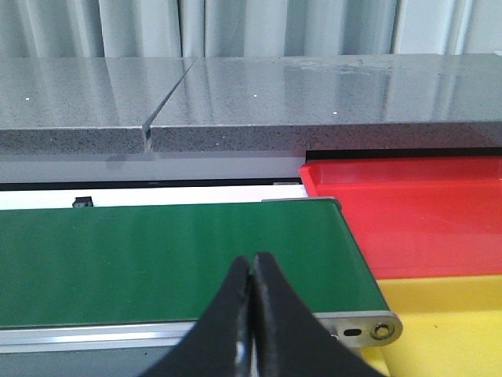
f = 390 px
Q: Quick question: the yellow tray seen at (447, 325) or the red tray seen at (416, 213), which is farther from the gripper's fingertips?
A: The red tray.
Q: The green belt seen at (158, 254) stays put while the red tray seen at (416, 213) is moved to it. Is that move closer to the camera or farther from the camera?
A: Closer.
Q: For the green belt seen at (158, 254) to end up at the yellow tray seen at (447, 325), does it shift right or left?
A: Right.
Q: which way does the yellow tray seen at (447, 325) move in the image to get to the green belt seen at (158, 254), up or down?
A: Up.
